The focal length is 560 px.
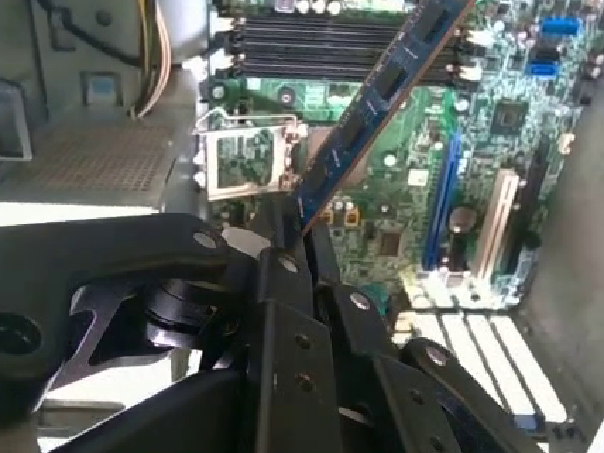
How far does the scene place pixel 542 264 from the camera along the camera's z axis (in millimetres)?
425

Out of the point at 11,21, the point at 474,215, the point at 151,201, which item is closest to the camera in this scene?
the point at 151,201

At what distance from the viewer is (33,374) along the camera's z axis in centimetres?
6.4

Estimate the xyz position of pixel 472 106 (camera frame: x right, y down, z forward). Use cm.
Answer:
(11.0, -7.8, 37.2)

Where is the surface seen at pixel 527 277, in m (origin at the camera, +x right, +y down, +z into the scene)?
(0.173, 0.039, 0.438)

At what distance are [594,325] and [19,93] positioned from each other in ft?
1.145

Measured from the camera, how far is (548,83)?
1.207 feet

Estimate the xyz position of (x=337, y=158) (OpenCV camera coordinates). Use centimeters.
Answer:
(0.9, -1.7, 14.6)

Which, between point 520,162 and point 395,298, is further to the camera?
point 395,298

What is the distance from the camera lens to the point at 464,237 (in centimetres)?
41.7

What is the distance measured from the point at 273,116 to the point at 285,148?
0.98 inches

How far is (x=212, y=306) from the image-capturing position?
10.8 cm

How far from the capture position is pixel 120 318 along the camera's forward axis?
10.1cm

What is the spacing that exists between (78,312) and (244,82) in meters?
0.290

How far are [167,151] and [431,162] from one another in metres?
0.185

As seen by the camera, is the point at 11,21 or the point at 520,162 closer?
the point at 11,21

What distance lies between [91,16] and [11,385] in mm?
328

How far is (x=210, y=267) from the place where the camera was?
0.105 m

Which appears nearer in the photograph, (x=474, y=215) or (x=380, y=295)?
(x=474, y=215)

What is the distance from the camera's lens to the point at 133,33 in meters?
0.344

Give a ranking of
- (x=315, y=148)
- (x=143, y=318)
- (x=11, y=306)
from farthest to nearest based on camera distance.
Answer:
(x=315, y=148)
(x=143, y=318)
(x=11, y=306)

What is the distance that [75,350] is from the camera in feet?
0.286

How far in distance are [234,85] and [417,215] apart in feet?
0.521
